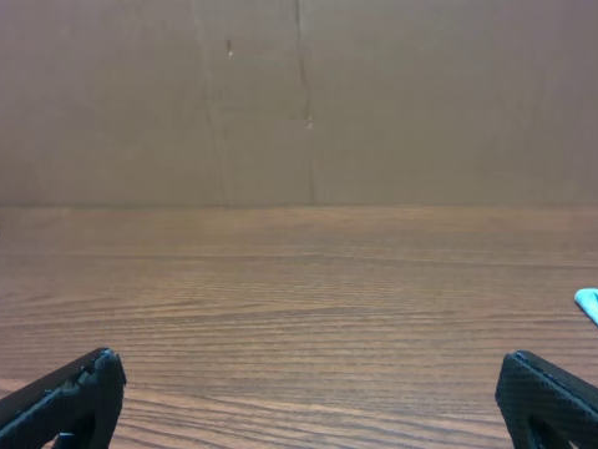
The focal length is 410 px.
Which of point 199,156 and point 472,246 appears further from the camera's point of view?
point 199,156

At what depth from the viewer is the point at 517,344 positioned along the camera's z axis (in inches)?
13.34

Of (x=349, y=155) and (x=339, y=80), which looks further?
(x=349, y=155)

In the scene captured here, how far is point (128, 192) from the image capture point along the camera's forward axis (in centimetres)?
70.1

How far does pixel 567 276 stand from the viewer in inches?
16.42

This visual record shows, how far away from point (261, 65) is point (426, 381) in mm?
451

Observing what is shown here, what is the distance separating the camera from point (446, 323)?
1.219 feet

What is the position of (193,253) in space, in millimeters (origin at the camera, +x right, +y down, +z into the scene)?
(-138, 39, 538)

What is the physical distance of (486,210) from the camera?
22.69 inches

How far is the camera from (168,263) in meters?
0.52

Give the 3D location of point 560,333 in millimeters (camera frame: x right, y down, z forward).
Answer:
(228, 95, 345)

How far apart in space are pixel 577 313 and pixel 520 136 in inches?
10.74

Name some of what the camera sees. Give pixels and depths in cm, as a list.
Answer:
- brown cardboard wall [314, 101]: 57.2 cm

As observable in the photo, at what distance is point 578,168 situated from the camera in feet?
1.79

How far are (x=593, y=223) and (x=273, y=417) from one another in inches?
18.89

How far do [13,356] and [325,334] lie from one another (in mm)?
295

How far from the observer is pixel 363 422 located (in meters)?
0.29

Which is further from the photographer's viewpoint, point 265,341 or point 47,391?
point 265,341
